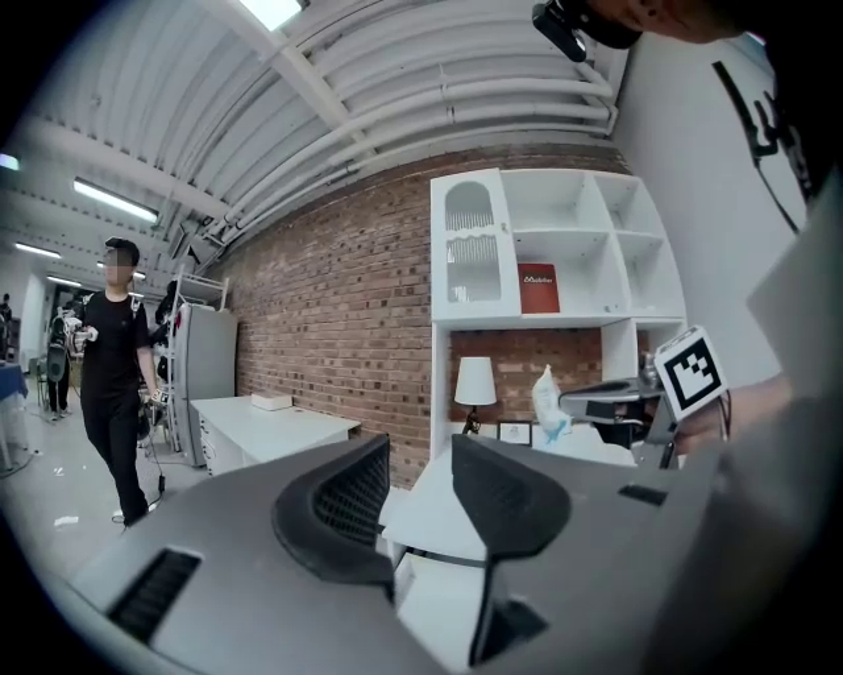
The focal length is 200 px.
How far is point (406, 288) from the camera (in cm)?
110.4
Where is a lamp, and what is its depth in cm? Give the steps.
Pixel: (474, 384)
Edges: (456, 395), (494, 395)
Span in the image = 494 − 456 = 38 px
Physical span ≈ 14.3 cm
Depth = focal length × physical span ÷ span in the image = 200 × 14.3 ÷ 38 = 75.3 cm
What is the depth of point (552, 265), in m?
0.746
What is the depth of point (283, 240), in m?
1.604
